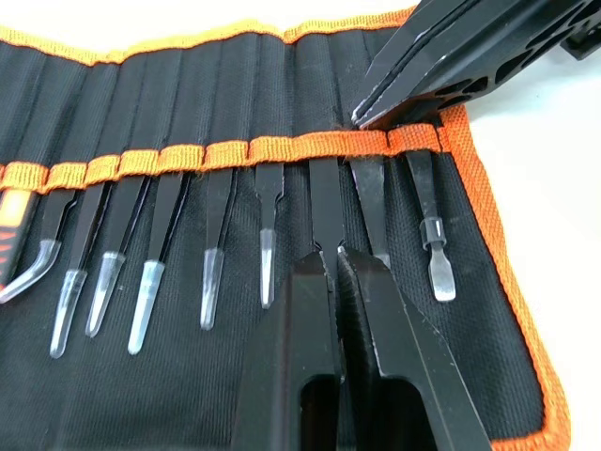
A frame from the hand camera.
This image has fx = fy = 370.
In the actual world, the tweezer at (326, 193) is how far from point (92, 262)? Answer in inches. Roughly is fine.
3in
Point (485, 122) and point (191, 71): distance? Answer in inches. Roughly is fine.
5in
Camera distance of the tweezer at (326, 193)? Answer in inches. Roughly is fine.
5in
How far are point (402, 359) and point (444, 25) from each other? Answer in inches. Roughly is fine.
4in
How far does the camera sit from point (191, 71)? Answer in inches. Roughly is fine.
6in
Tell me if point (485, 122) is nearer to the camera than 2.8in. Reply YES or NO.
NO
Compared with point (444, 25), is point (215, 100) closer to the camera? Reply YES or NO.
NO
